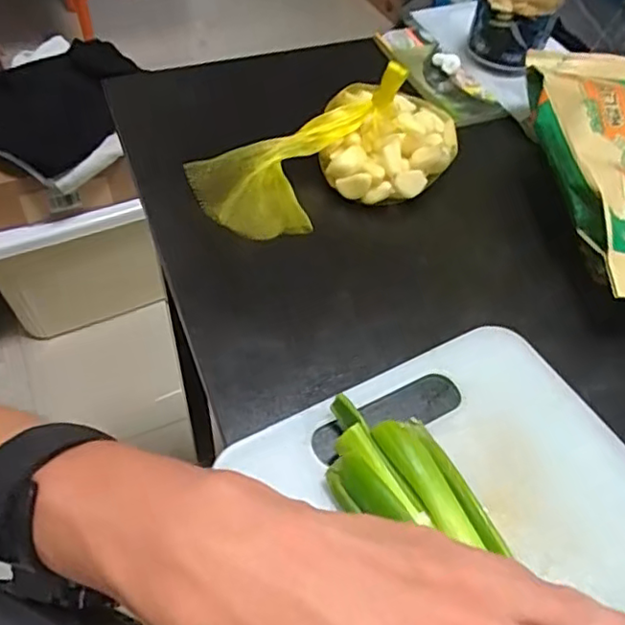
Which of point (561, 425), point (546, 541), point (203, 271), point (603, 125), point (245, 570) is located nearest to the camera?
point (245, 570)

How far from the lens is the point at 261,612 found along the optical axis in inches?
6.88

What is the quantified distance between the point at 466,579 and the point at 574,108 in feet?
1.085

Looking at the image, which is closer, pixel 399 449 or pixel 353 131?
pixel 399 449

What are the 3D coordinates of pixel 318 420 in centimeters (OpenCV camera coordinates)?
(0.3, 5.6, 31.9)

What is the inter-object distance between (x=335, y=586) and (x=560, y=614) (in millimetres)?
83

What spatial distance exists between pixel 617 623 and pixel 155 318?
114.0cm

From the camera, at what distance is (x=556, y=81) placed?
43.2 centimetres

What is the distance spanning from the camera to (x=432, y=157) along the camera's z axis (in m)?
0.423

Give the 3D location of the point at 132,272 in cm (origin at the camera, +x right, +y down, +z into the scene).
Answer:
(-33.6, -7.4, 113.9)

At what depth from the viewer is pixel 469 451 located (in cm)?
32.0

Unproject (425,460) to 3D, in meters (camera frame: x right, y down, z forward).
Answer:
(0.054, 0.071, 0.295)

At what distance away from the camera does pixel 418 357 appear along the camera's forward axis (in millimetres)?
350

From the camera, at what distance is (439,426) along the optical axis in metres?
0.326

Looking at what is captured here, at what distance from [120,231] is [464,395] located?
82.3 cm

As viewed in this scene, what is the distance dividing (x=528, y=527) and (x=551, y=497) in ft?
0.070

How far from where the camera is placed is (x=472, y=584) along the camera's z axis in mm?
200

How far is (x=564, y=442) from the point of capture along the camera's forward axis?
1.075 feet

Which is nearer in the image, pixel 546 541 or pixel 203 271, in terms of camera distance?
pixel 546 541

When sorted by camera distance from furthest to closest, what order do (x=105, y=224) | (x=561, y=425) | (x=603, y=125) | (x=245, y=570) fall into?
(x=105, y=224), (x=603, y=125), (x=561, y=425), (x=245, y=570)

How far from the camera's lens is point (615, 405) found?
359mm

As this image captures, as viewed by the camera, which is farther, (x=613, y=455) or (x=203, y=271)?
(x=203, y=271)

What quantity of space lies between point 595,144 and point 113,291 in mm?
957
